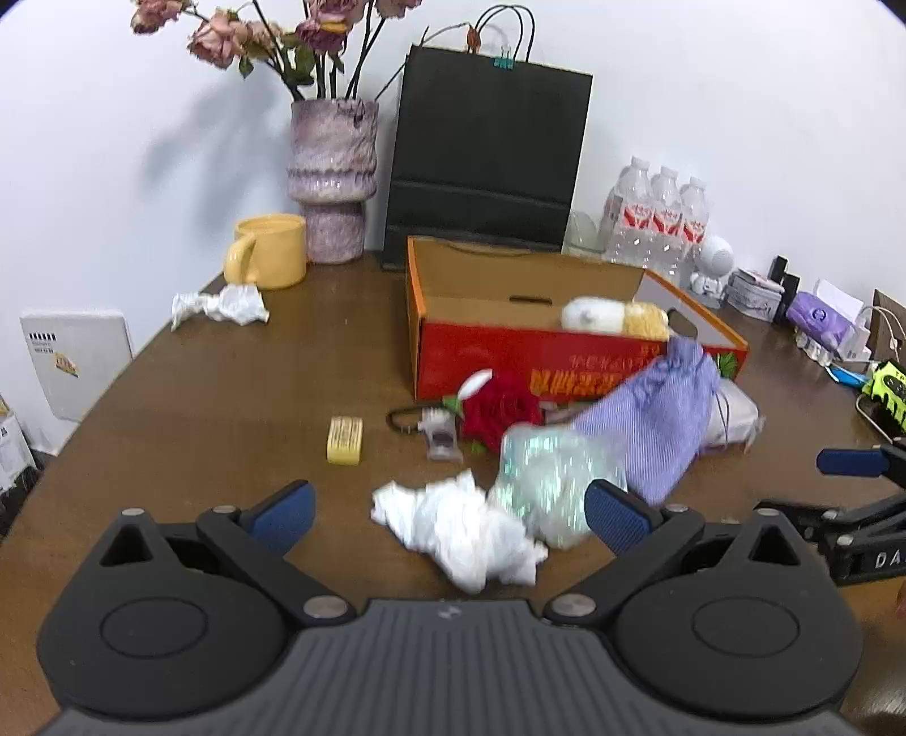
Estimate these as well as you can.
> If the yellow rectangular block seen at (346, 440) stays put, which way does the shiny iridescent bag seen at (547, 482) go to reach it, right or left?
left
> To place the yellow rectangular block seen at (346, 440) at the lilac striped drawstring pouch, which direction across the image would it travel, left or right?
right
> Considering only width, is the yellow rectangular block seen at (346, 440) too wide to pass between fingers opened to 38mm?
Nope
